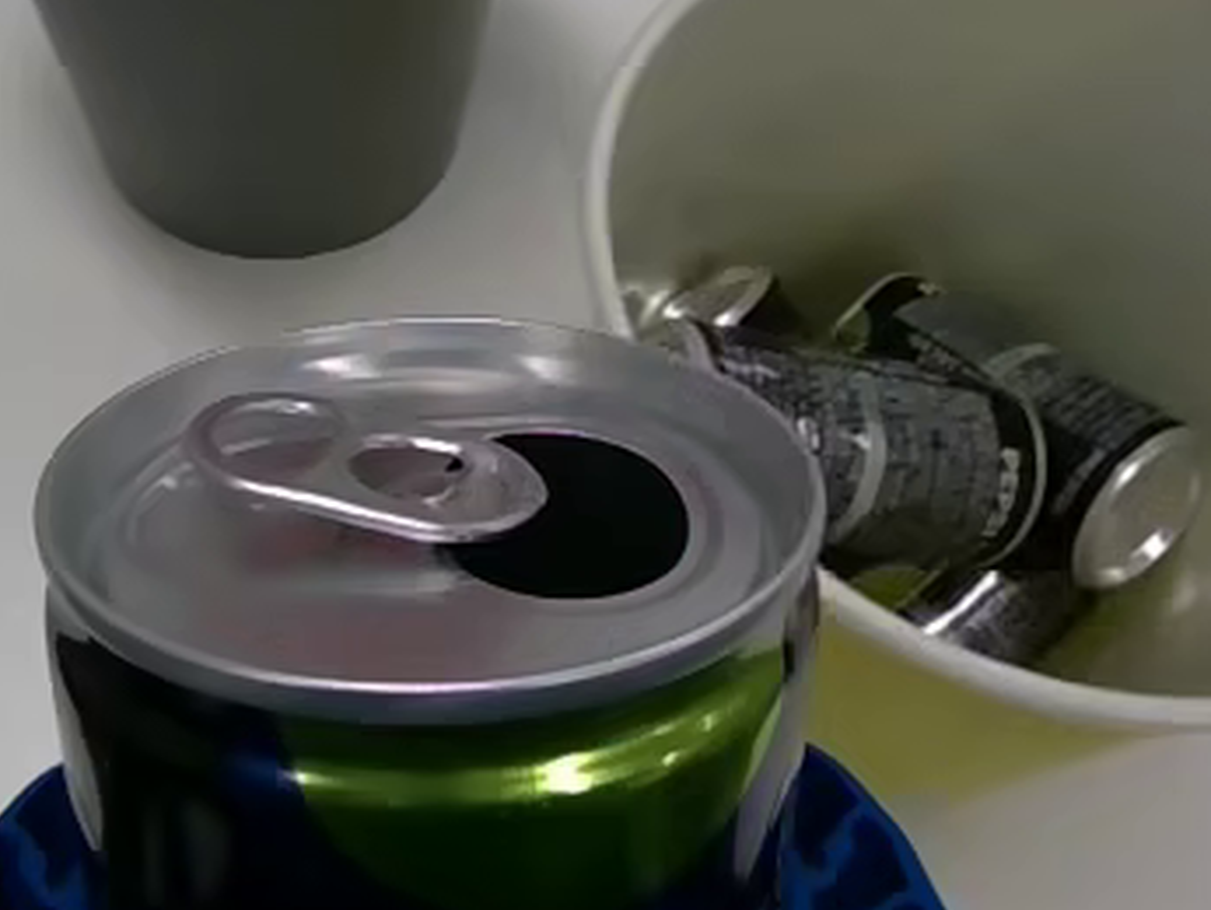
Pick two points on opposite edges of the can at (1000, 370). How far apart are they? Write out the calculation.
Physical span: about 11.1 cm
Endpoints: (906, 275), (1172, 544)
Apparent span = sqrt((1172 - 906)^2 + (544 - 275)^2) = 378 px
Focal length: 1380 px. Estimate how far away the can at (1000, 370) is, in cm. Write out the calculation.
Depth = focal length * physical span / apparent span = 1380 * 11.1 / 378 = 40.5 cm
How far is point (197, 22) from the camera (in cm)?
42.0
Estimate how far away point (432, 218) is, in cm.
57.4
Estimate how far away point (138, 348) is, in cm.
53.1
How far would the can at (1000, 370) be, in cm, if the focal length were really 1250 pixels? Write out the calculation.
Depth = focal length * physical span / apparent span = 1250 * 11.1 / 378 = 36.7 cm
